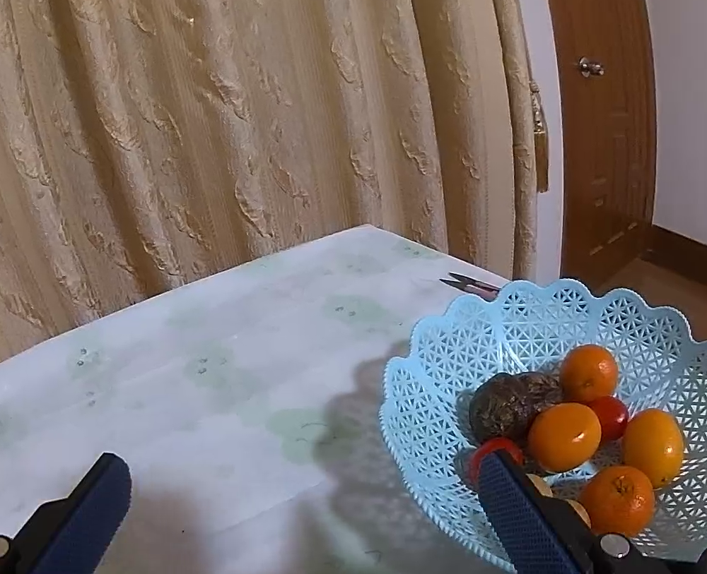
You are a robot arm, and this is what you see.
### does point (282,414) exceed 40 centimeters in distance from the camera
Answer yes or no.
No.

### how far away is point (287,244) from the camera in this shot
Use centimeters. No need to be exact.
Looks like 81 centimeters.

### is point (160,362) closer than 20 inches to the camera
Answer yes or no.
Yes.

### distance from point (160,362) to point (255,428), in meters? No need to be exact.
I get 0.14 meters.

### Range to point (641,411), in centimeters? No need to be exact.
I'd say 19 centimeters.

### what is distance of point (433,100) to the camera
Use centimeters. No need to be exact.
83 centimeters.

